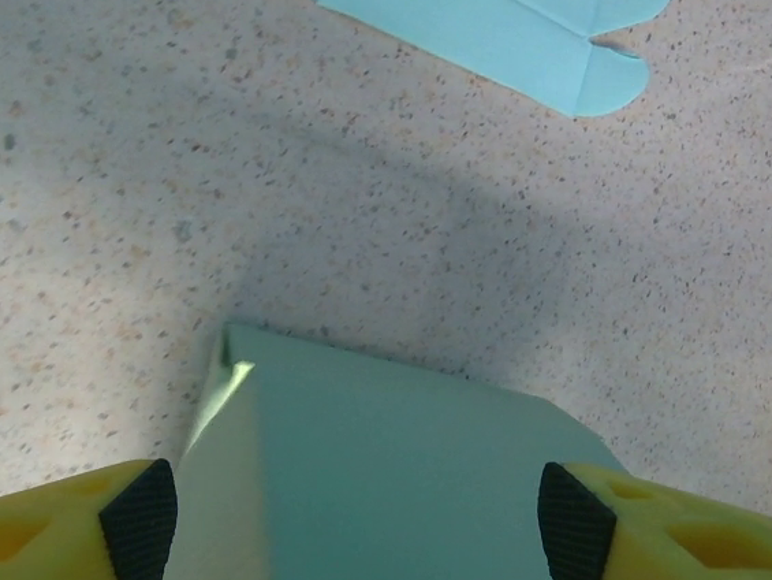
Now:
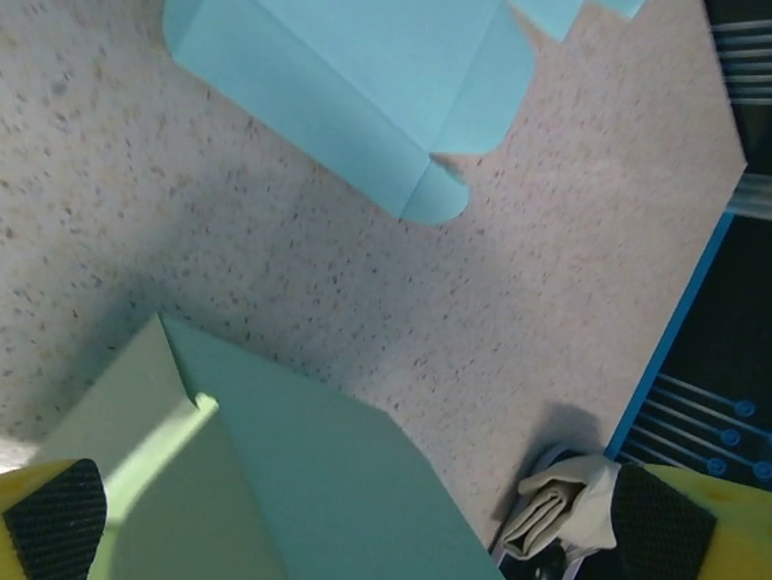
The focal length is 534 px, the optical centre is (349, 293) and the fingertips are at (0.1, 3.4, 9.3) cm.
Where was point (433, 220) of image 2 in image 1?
[614, 108]
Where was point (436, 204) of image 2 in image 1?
[612, 90]
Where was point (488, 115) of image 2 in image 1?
out of view
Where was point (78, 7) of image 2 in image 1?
out of view
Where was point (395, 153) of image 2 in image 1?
[552, 48]
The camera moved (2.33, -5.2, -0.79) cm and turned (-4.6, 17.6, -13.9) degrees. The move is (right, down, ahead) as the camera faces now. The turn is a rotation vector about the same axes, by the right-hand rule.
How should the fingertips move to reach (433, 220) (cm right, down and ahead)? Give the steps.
Match in image 1: (614, 108)
Lens distortion: small
With the camera's turn undone = (614, 108) rotated by (4.6, -17.6, 13.9) degrees = (474, 127)
Parallax in y = 127 - 220 = -93 px
Pixels from centre = 127 - 293 = -166 px
Depth = (focal length * move down - pixels from centre * move ahead) / parallax = (534 * (-5.2) - (-166) * (-0.79)) / (-93) = (-2776.8 - 131.14) / (-93) = -2907.94 / (-93) = 31.3 cm
Right of the camera = (x - centre x) * depth / focal length = (433 - 349) * 31.3 / 534 = 4.9 cm
Down from the camera = (y - centre y) * depth / focal length = (220 - 293) * 31.3 / 534 = -4.3 cm
Offset = (right, down, depth) - fingertips = (4.9, -4.3, 31.3) - (0.1, 3.4, 9.3) = (4.8, -7.7, 22.0) cm
Between the fingers? no
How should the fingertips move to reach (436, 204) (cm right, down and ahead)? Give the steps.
Match in image 1: (612, 90)
Lens distortion: small
With the camera's turn undone = (612, 90) rotated by (4.6, -17.6, 13.9) degrees = (477, 110)
Parallax in y = 110 - 204 = -94 px
Pixels from centre = 110 - 293 = -183 px
Depth = (focal length * move down - pixels from centre * move ahead) / parallax = (534 * (-5.2) - (-183) * (-0.79)) / (-94) = (-2776.8 - 144.57) / (-94) = -2921.37 / (-94) = 31.1 cm
Right of the camera = (x - centre x) * depth / focal length = (436 - 349) * 31.1 / 534 = 5.1 cm
Down from the camera = (y - centre y) * depth / focal length = (204 - 293) * 31.1 / 534 = -5.2 cm
Offset = (right, down, depth) - fingertips = (5.1, -5.2, 31.1) - (0.1, 3.4, 9.3) = (5.0, -8.6, 21.8) cm
Between the fingers? no
